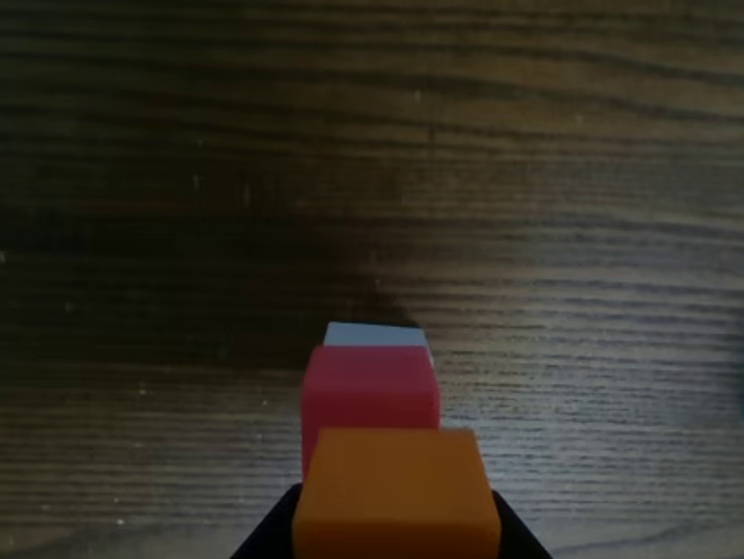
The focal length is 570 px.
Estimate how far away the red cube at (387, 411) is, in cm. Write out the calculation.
Real size ≈ 2.5 cm
Endpoints: (301, 411), (439, 411)
Size in pixels = 439 - 301 = 138 px
Depth = focal length · real size / size in pixels = 570 · 2.5 / 138 = 10.3 cm
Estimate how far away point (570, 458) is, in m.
0.166
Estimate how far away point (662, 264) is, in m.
0.154
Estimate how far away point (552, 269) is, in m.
0.153
